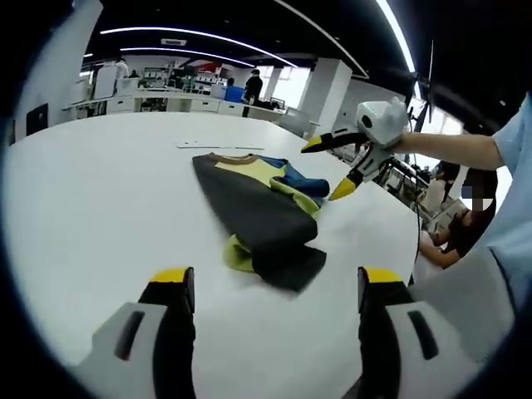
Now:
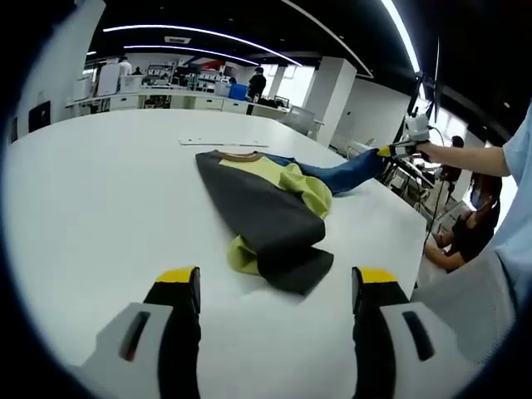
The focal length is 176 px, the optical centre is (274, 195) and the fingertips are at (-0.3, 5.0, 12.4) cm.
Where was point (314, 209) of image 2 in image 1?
[306, 209]
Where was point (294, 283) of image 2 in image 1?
[288, 280]
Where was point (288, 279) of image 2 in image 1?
[283, 277]
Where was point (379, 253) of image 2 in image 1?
[373, 251]
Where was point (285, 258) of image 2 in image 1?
[279, 256]
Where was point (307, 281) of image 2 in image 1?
[302, 278]
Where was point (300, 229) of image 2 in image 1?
[293, 228]
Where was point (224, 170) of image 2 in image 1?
[220, 173]
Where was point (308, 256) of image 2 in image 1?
[302, 254]
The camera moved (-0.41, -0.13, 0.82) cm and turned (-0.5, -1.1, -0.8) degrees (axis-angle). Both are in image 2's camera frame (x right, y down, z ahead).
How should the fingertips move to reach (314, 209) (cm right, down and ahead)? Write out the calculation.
In image 1: (306, 209)
Lens distortion: small
Corrected for the turn = (306, 209) rotated by (0.5, 1.1, 0.8) degrees = (309, 208)
Shift in x = 309 - 314 = -5 px, too small to triangulate
Depth by eye ~ 27.1 cm
Right of the camera = (x - centre x) * depth / focal length = (314 - 274) * 27.1 / 176 = 6.2 cm
Down from the camera = (y - centre y) * depth / focal length = (209 - 195) * 27.1 / 176 = 2.2 cm
Offset = (right, down, depth) - fingertips = (6.2, 2.2, 27.1) - (-0.3, 5.0, 12.4) = (6.5, -2.8, 14.7) cm
Between the fingers? no
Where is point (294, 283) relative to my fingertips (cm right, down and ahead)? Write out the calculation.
In image 1: (288, 280)
Lens distortion: small
Corrected for the turn = (288, 280) rotated by (0.5, 1.1, 0.8) degrees = (290, 278)
Shift in y = 278 - 283 = -5 px, too small to triangulate
Depth by eye ~ 17.8 cm
Right of the camera ~ 2.2 cm
Down from the camera ~ 9.8 cm
Offset = (right, down, depth) - fingertips = (2.2, 9.8, 17.8) - (-0.3, 5.0, 12.4) = (2.5, 4.8, 5.4) cm
Between the fingers? no
